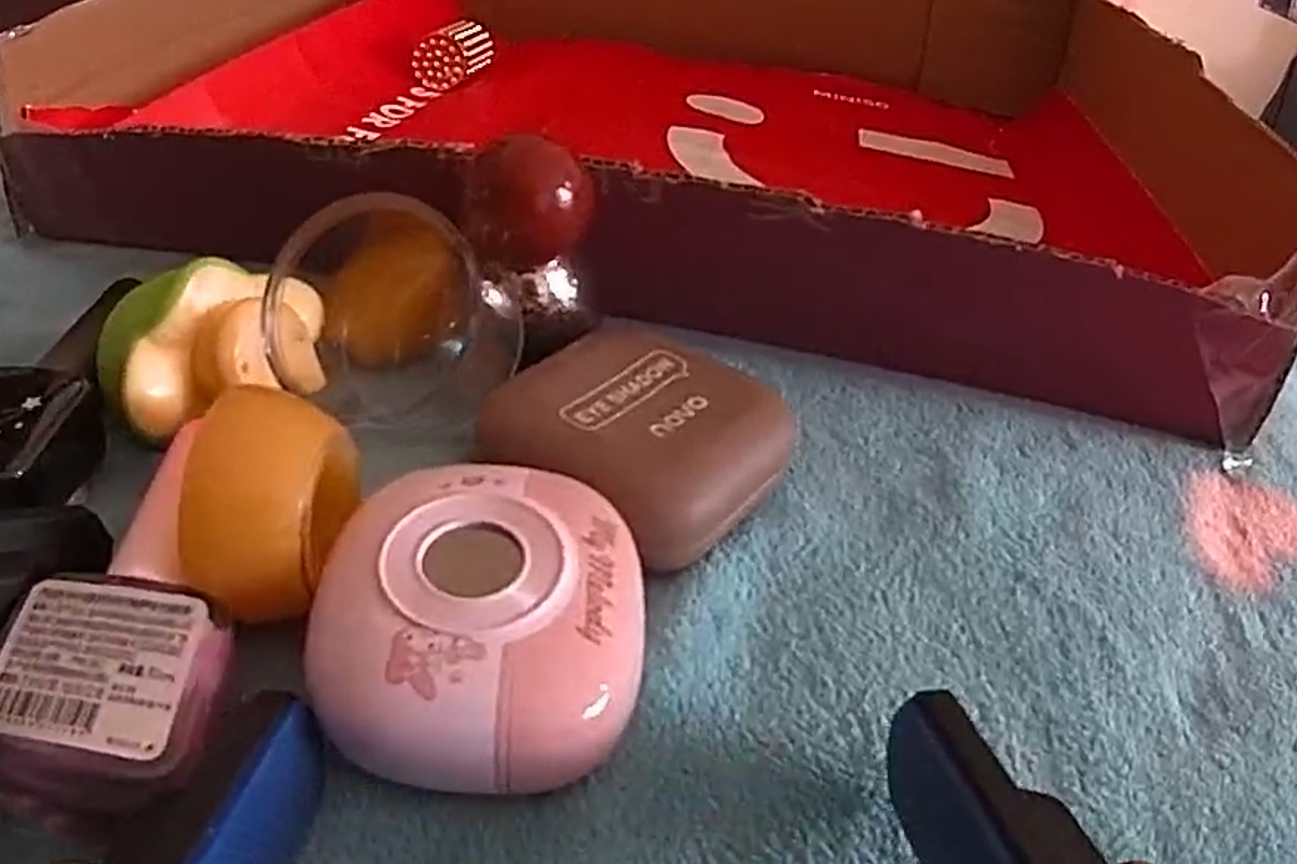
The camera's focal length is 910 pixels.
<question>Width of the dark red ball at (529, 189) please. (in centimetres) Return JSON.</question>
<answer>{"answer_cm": 2.4}</answer>
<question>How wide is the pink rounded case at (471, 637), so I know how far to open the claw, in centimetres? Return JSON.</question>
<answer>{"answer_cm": 4.3}</answer>
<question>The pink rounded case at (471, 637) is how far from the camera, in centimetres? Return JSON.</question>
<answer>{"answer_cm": 10.8}</answer>
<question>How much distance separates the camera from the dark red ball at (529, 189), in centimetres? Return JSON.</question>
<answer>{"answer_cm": 16.0}</answer>
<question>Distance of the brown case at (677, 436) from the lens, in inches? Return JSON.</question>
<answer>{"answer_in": 6.0}</answer>
